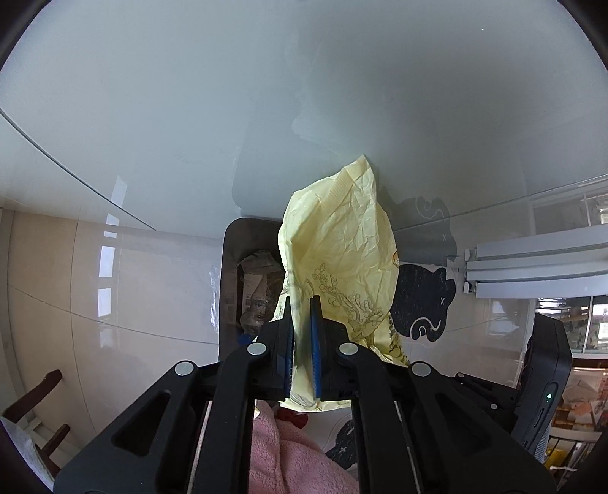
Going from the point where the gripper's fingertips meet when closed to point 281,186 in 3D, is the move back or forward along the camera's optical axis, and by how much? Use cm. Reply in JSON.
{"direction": "forward", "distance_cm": 5.1}

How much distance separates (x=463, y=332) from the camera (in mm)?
876

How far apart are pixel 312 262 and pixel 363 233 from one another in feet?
0.12

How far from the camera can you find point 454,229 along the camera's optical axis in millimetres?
255

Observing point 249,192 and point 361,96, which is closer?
point 361,96

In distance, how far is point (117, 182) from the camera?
0.17 metres

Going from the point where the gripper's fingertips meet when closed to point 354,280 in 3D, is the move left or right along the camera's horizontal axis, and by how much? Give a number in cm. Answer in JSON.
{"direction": "right", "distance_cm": 3.1}

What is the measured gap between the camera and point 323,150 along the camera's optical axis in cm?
12.3

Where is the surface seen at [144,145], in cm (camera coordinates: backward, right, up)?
(-11.4, -10.3, 6.4)

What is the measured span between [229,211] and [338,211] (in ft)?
0.59

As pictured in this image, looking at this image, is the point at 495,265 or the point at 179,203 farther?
the point at 495,265

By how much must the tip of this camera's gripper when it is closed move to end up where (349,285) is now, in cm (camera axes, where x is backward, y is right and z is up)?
(-1.0, 2.8, 1.0)

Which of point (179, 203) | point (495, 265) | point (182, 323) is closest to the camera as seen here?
point (179, 203)

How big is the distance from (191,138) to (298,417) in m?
0.70

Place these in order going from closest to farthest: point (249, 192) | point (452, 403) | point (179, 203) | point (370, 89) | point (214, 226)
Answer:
1. point (452, 403)
2. point (370, 89)
3. point (249, 192)
4. point (179, 203)
5. point (214, 226)

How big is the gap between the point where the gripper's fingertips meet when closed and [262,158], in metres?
0.09

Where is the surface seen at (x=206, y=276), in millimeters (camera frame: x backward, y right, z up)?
(-574, -255, -84)

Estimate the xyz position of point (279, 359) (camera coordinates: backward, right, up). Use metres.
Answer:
(-0.076, -0.009, -0.041)

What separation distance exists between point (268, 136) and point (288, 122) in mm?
18

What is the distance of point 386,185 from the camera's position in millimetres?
158

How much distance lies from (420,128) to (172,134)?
0.426 feet

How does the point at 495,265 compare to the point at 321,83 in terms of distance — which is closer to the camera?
the point at 321,83

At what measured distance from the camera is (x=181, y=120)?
9.5 centimetres

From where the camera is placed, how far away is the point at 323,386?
0.211 feet

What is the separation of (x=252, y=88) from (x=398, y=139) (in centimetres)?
7.3

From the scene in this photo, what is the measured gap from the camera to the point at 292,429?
471 mm

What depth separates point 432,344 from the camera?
79.7 cm
